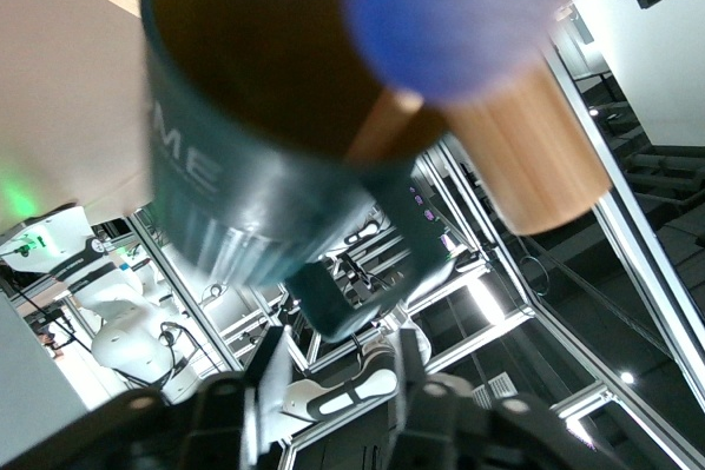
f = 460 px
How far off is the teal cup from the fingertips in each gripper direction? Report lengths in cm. 2.2 centimeters to the left, 9.6 centimeters up and 1.6 centimeters back to get there.
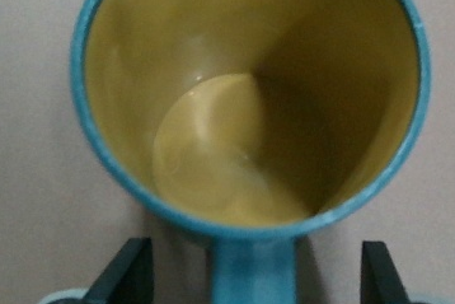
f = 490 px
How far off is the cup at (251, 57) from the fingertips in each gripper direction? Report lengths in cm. 0.4 centimeters to the left, 7.3 centimeters up and 3.9 centimeters forward to get there.
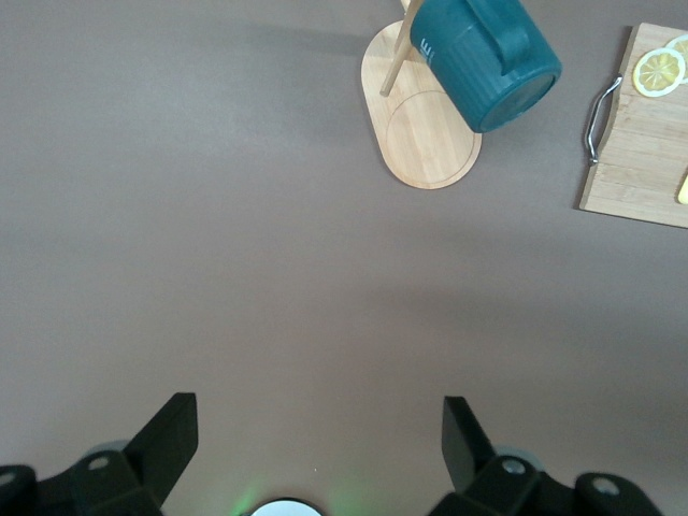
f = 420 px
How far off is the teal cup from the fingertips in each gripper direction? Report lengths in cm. 11.2 centimeters to the right, 19.5 centimeters up and 14.8 centimeters forward to get there.
